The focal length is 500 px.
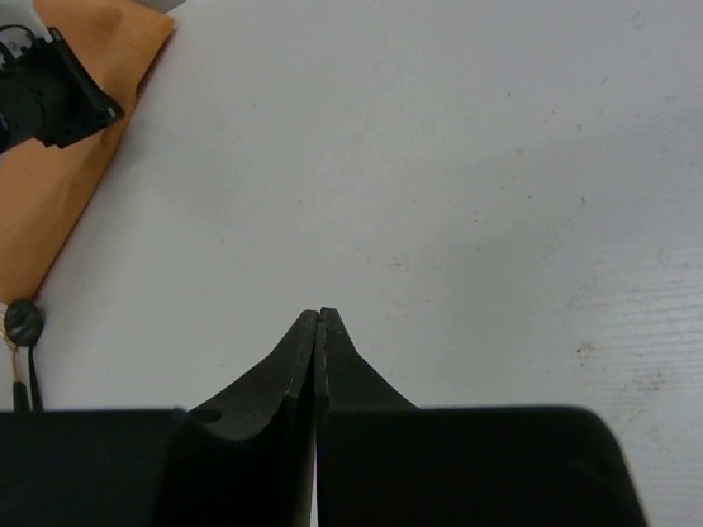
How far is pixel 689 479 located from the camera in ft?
0.680

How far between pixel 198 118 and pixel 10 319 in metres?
0.300

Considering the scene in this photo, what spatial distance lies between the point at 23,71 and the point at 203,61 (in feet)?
0.559

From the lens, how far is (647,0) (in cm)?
27.6

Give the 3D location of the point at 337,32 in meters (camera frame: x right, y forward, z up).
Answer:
(-0.012, 0.406, 0.190)

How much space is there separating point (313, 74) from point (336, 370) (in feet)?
1.174

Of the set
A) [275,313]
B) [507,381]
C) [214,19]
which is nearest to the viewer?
[507,381]

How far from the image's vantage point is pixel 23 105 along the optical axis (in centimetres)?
39.6

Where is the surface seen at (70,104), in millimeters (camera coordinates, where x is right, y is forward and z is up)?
(-264, 457, 149)

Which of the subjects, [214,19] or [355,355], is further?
[214,19]

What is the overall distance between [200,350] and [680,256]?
0.317 metres

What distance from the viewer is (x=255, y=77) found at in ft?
1.479

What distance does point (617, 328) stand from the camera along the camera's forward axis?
0.781 feet

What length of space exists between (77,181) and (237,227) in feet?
0.864

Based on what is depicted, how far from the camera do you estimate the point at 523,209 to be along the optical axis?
280 mm

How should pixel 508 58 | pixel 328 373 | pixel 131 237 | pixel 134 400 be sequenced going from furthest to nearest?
pixel 131 237
pixel 134 400
pixel 508 58
pixel 328 373

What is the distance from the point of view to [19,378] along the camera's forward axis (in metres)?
0.521

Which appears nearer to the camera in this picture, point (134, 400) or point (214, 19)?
point (134, 400)

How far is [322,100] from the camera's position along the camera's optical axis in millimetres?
392

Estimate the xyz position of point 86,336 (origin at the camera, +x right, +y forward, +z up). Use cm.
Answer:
(-25.8, 47.9, -7.1)

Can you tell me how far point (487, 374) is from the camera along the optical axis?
264 millimetres

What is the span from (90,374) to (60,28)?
430 millimetres

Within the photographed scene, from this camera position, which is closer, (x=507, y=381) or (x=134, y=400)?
(x=507, y=381)
